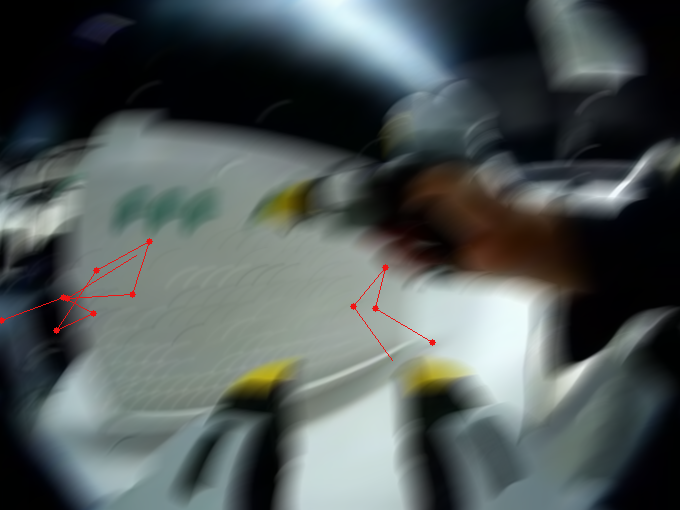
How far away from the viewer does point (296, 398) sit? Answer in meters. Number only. 0.343
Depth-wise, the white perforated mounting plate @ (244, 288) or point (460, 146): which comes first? point (460, 146)
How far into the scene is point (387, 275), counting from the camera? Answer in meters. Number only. 0.506
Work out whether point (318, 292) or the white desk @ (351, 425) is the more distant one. point (318, 292)
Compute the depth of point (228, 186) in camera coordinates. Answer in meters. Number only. 0.273
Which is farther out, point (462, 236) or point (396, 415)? point (396, 415)
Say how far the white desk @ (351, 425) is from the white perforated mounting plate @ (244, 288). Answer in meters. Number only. 0.261
